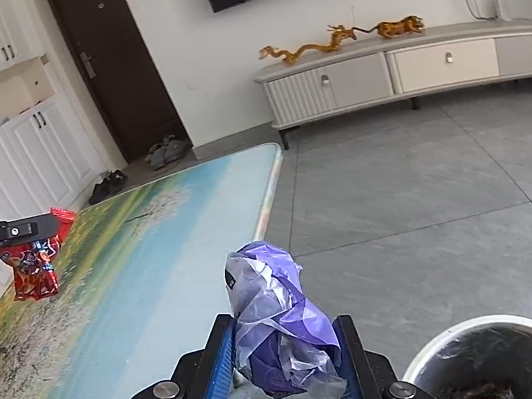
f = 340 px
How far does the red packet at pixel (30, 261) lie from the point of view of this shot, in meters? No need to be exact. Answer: ~0.20 m
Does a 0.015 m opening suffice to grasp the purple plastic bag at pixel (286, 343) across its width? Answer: no
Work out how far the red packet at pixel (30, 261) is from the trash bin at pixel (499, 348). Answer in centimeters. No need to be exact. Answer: ~53 cm
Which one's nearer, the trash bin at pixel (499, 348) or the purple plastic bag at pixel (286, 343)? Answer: the purple plastic bag
